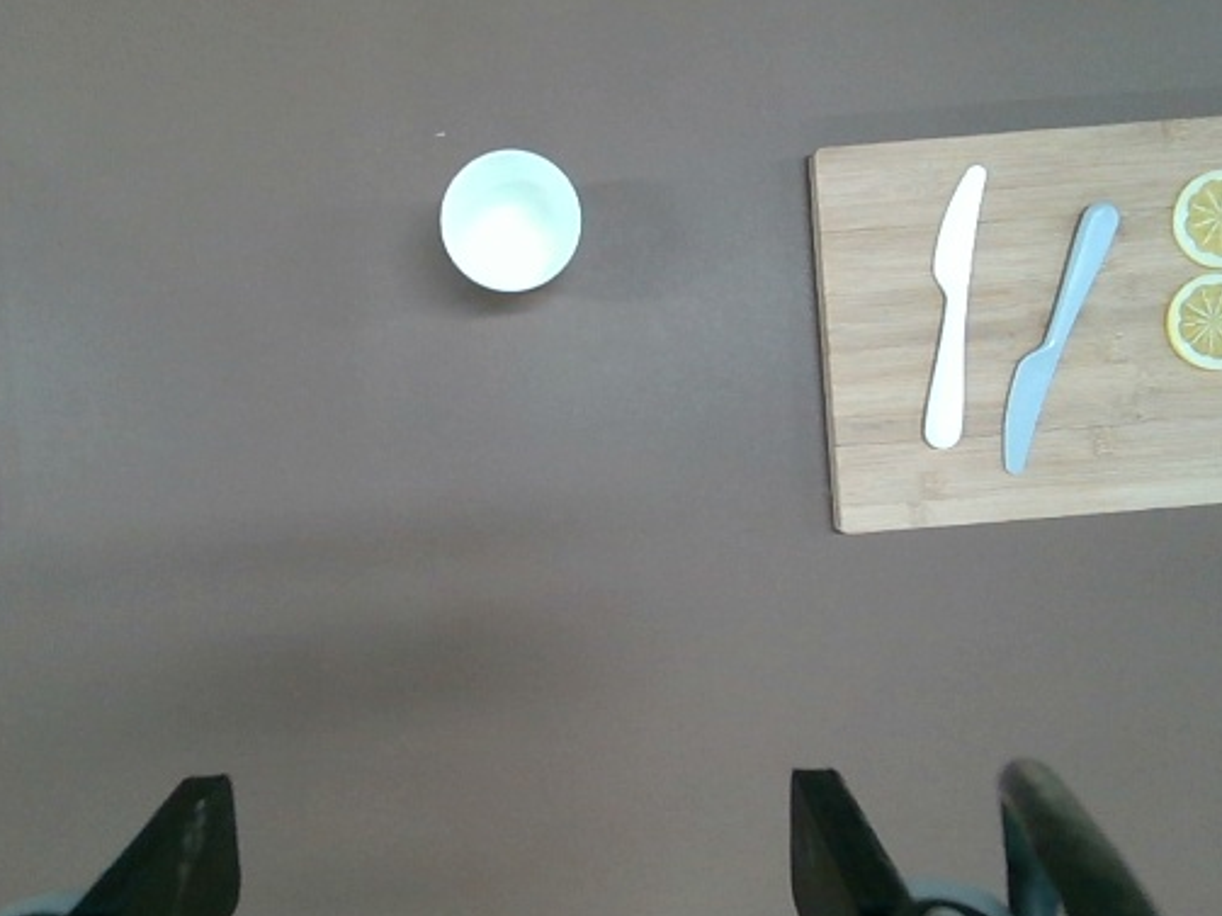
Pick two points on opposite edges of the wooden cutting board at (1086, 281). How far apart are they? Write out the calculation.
Real span ≈ 23.7 cm
Edge pixels: (1075, 130), (1104, 510)
Apparent span = √((1104 - 1075)² + (510 - 130)²) = 381 px
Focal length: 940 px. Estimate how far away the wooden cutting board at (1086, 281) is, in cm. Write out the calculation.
Depth = focal length · real span / apparent span = 940 · 23.7 / 381 = 58.5 cm
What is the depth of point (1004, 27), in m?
0.583
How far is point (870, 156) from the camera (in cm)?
57.5
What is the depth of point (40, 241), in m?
0.593
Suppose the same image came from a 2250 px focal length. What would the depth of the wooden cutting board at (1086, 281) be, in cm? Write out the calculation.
Depth = focal length · real span / apparent span = 2250 · 23.7 / 381 = 140.0 cm
